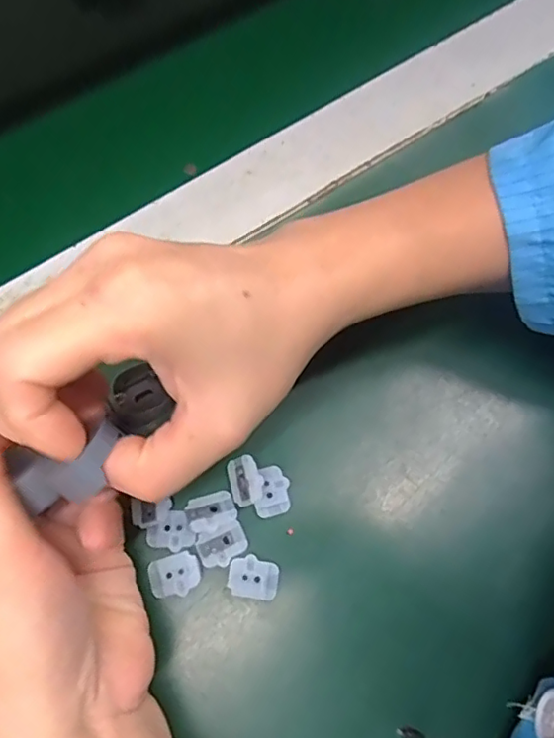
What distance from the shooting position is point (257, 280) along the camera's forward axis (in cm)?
18.2

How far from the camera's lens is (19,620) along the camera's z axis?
170mm

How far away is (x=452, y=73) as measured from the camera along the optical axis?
0.350 meters

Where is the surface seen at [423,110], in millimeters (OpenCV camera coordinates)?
(89, -156, 340)

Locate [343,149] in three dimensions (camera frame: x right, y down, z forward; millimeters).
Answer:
(39, -127, 327)

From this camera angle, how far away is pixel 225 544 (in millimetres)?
248

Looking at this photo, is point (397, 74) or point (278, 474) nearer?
point (278, 474)

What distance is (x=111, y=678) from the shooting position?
18.9cm

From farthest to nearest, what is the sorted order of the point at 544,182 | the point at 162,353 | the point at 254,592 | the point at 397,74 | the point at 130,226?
the point at 397,74
the point at 130,226
the point at 254,592
the point at 544,182
the point at 162,353

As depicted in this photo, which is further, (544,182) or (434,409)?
(434,409)

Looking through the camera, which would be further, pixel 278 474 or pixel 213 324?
pixel 278 474

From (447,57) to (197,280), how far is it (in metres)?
0.283

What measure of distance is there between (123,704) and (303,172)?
0.270 meters

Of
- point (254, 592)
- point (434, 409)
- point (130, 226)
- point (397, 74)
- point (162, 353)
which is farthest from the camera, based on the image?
point (397, 74)

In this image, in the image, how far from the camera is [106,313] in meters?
0.150

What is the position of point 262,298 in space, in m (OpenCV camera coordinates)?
(-0.005, -0.022, 0.179)

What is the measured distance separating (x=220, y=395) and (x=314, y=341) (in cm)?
4.3

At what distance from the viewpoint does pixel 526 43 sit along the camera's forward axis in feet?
1.266

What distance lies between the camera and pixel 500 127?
33.7 centimetres

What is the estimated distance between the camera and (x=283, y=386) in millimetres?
188

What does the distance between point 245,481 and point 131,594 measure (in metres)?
0.066

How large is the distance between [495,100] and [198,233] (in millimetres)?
198

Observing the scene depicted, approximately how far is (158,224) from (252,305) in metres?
0.151
